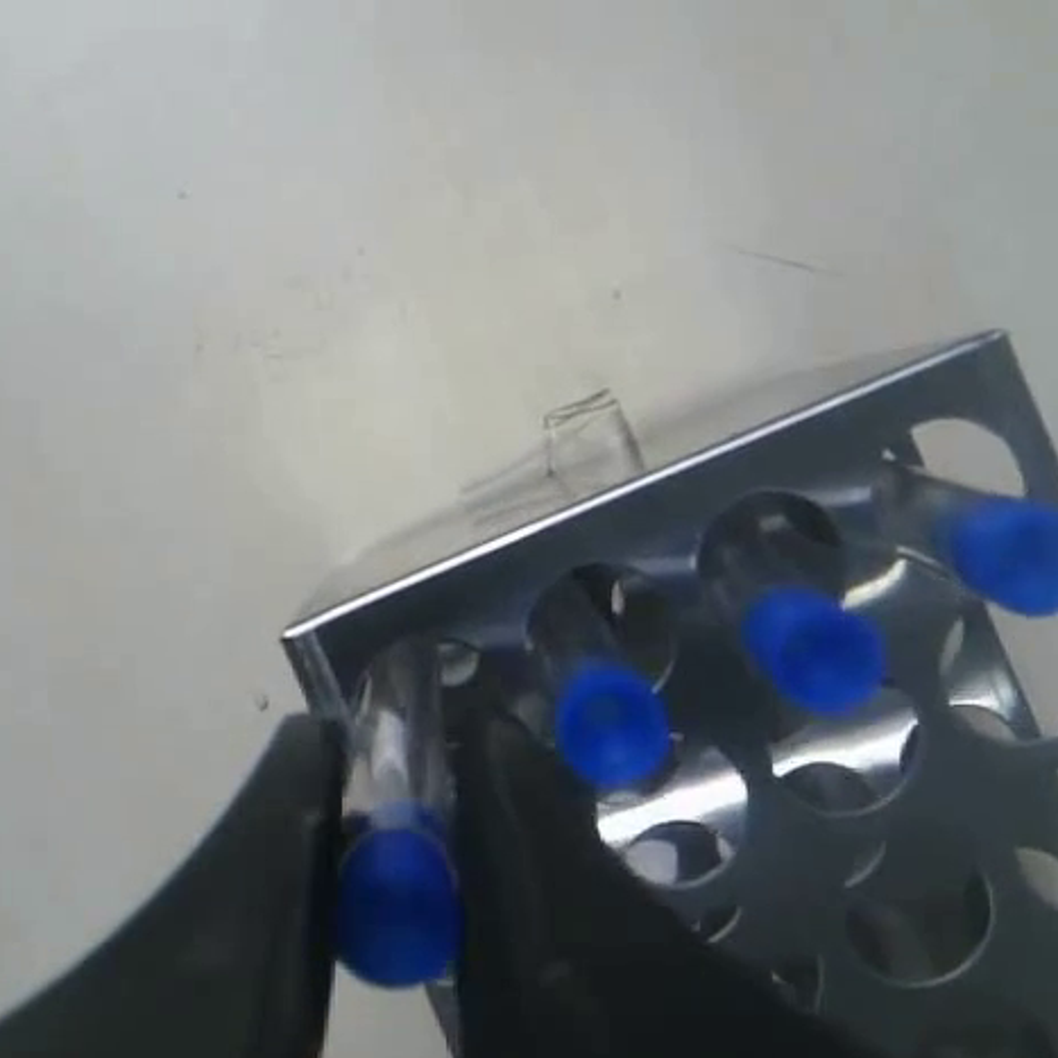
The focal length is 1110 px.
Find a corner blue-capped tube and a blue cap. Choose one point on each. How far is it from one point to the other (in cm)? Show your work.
Corner blue-capped tube: pixel (608, 719), depth: about 12.1 cm
Blue cap: pixel (814, 651), depth: about 11.9 cm
Difference in the image plane: about 2.3 cm
Depth difference = 12.1 - 11.9 = 0.2 cm
Straight-line distance = sqrt(difference in the image plane^2 + depth difference^2) = sqrt(2.3^2 + 0.2^2) = 2.3 cm
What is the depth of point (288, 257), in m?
0.24
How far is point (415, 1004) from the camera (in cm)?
24.0
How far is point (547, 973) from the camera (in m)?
0.07
